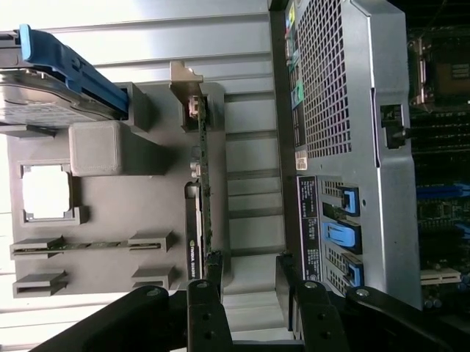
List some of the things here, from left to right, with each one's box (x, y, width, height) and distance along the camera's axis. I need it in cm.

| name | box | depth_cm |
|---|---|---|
| gray plastic block | [0, 125, 55, 14] | 25.4 |
| gray parts tray | [8, 84, 222, 211] | 29.1 |
| gray plastic block | [12, 271, 55, 27] | 26.9 |
| gray plastic block | [69, 121, 100, 56] | 15.0 |
| gray plastic block | [117, 82, 39, 51] | 27.1 |
| gray plastic block | [128, 232, 44, 20] | 26.9 |
| gray plastic block | [131, 268, 44, 22] | 26.8 |
| silver computer case | [289, 0, 133, 308] | 14.3 |

